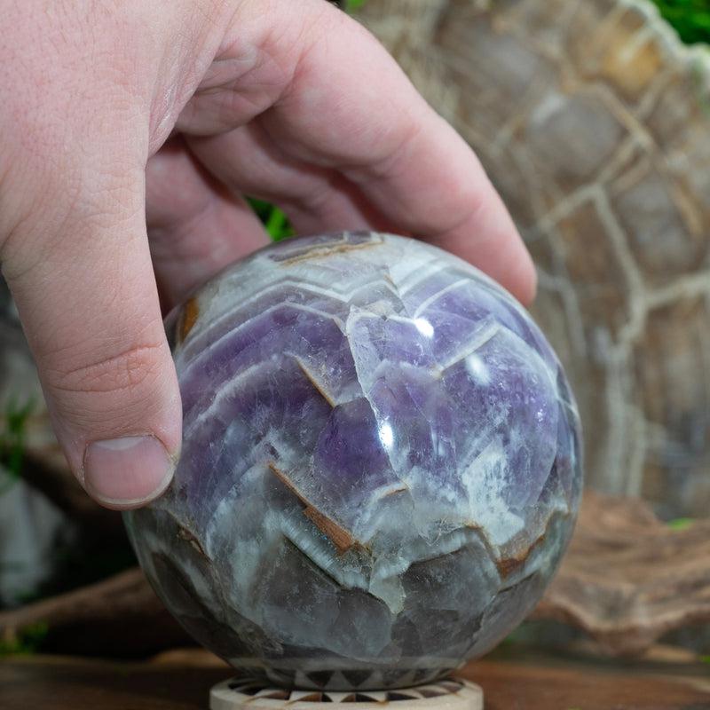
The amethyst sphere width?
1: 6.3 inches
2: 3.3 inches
2
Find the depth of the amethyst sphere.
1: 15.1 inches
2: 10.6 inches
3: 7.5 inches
2
